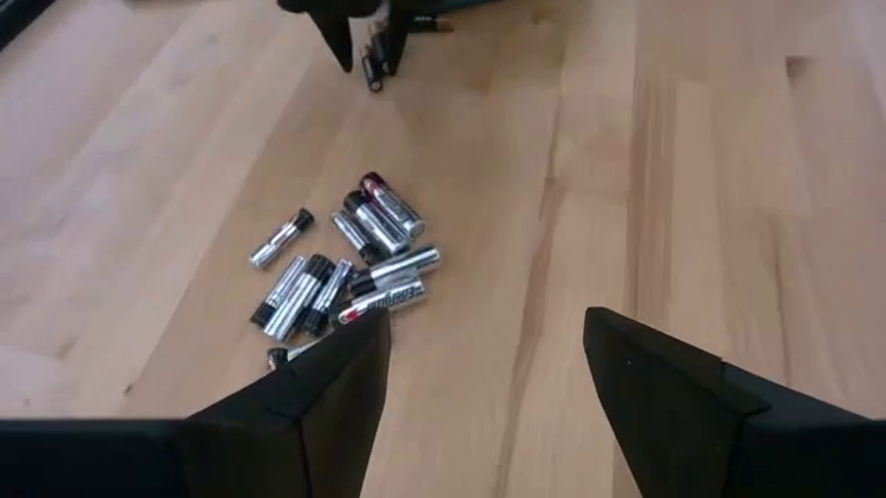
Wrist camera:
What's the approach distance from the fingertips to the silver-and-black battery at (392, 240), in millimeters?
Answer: Approximately 135 mm
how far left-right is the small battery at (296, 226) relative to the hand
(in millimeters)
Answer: Left 98 mm
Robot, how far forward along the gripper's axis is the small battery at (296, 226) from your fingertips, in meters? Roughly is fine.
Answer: Approximately 0.15 m
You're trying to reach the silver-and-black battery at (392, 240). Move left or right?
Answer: Left
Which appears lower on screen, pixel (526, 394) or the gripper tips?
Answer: Pixel (526, 394)
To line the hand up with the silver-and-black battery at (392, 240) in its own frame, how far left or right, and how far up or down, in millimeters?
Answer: Left 40 mm, then down 20 mm
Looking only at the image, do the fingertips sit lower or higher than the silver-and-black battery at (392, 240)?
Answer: Lower
